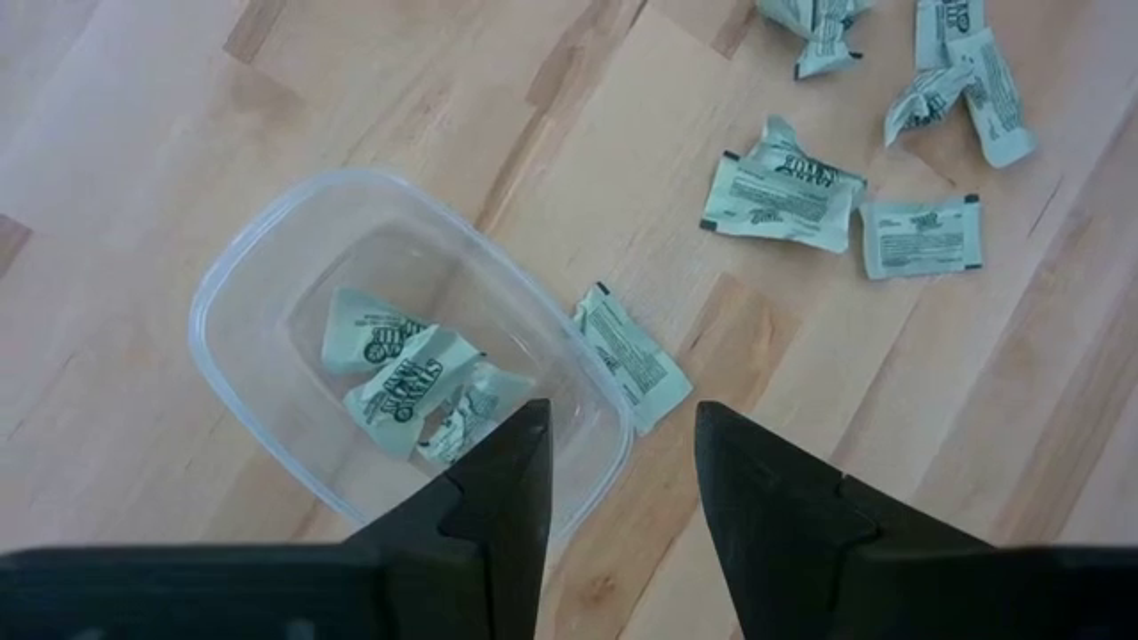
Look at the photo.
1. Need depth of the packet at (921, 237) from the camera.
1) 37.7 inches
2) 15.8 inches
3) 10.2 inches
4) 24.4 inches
3
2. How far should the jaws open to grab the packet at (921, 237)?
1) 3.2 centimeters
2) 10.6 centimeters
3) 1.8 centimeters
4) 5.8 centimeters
1
